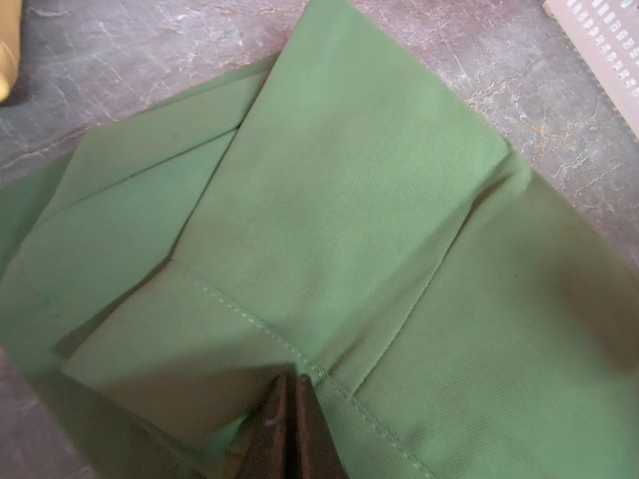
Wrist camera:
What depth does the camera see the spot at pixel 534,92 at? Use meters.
It's roughly 0.273 m from the lens.
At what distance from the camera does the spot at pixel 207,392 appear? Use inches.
3.4 in or so.
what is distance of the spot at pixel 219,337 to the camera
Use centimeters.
About 9.2 cm from the camera.
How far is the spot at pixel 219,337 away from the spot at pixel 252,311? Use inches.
Just about 0.6 in.
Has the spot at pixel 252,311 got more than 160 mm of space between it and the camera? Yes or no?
no
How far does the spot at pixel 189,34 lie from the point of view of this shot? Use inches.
Somewhere near 5.7 in.
